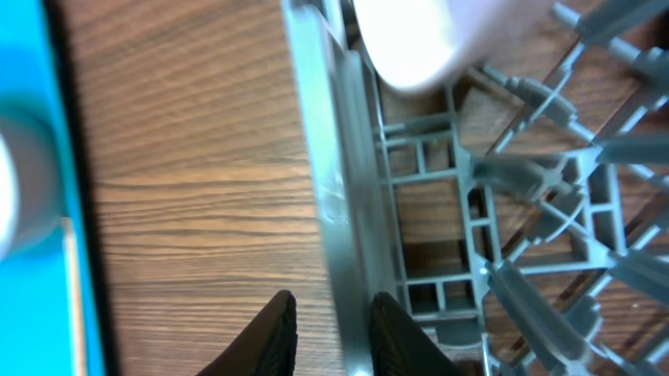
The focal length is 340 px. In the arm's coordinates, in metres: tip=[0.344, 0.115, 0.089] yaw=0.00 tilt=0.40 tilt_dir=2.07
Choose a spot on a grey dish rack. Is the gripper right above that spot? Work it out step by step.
Grey dish rack: pixel (566, 182)
Going straight down, the gripper lands at: (330, 310)
Offset right in the image ~ 0.093 m
Offset up in the image ~ 0.033 m
Image right, in the arm's axes = (cos(yaw), sin(yaw)) = (cos(0.00), sin(0.00)) = (1.000, 0.000)
Image up, in the arm's axes = (-sin(yaw), cos(yaw)) = (0.000, 1.000)
Move = offset right * image right + offset up * image up = 0.093 * (1.000, 0.000) + 0.033 * (0.000, 1.000) = (0.093, 0.033) m
Goal = tip + move = (0.344, 0.115) + (0.093, 0.033) = (0.437, 0.148) m
Length of the move = sqrt(0.093**2 + 0.033**2) = 0.099 m
Lined up (within 0.02 m)? 0.099 >= 0.02, so no
